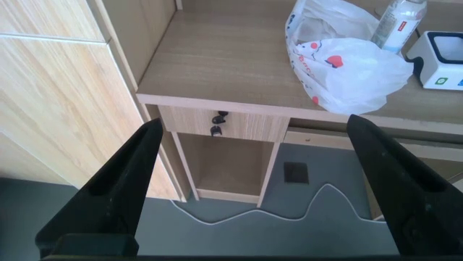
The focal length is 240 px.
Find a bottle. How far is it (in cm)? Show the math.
Position in the image: (406, 11)
Endpoints: (385, 12), (413, 30)
Span in pixels = √((413 − 385)² + (30 − 12)²) = 33 px
True span ≈ 5.7 cm
Distance from the camera = focal length × true span / span in pixels = 240 × 5.7 / 33 = 41.5 cm
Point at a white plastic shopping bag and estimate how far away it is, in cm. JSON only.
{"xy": [349, 72], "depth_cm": 38.3}
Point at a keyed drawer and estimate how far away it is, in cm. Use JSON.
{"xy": [247, 126], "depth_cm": 53.8}
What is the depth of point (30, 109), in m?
0.553
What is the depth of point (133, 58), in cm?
45.5
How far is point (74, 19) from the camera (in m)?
0.357
